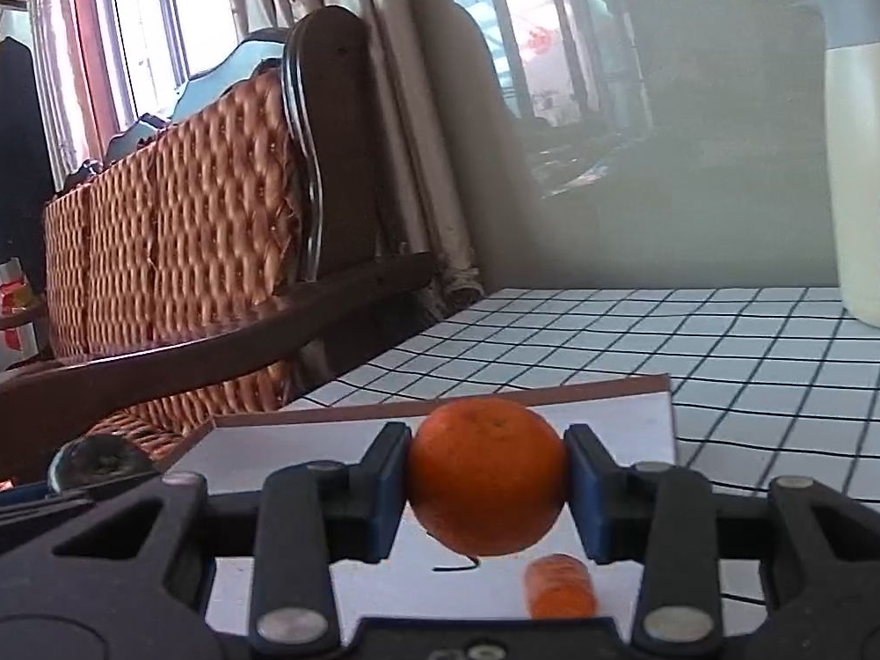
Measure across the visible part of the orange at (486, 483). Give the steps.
Real size ≈ 3.0 cm
Edge pixels: (486, 397), (486, 557)
Size in pixels = 557 − 397 = 160 px
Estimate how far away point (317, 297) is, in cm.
68.7
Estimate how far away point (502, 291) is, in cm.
80.2
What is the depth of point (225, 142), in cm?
86.6
